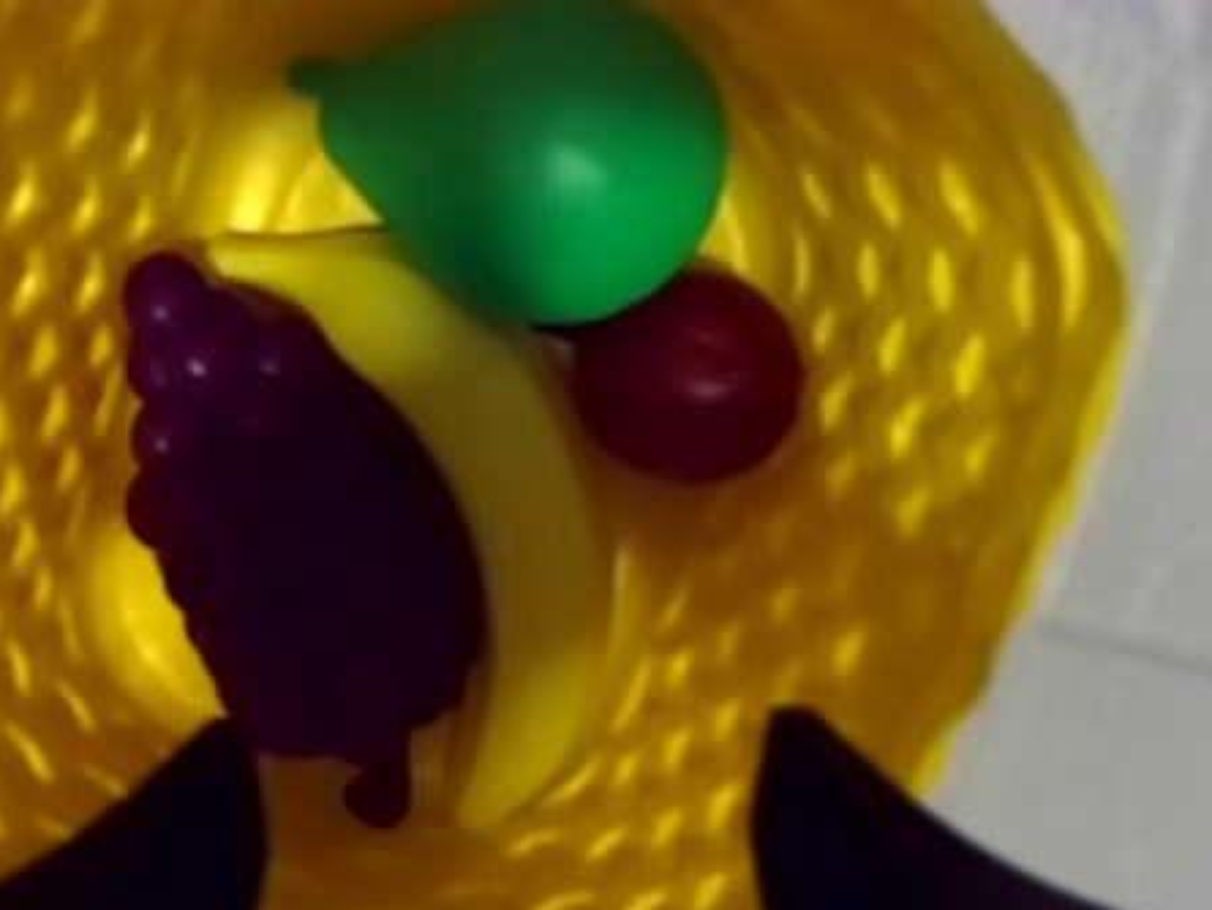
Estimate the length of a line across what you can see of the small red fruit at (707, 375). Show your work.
Real span ≈ 4.5 cm
Opposite edges: (589, 434), (792, 333)
Span in the image = √((792 - 589)² + (434 - 333)²) = 227 px
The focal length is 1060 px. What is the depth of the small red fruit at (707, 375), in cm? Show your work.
Distance = focal length × real span / span in the image = 1060 × 4.5 / 227 = 21.0 cm
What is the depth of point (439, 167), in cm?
17.5
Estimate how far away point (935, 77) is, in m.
0.149
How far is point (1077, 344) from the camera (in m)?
0.153
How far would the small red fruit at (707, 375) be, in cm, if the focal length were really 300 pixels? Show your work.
Distance = focal length × real span / span in the image = 300 × 4.5 / 227 = 5.9 cm
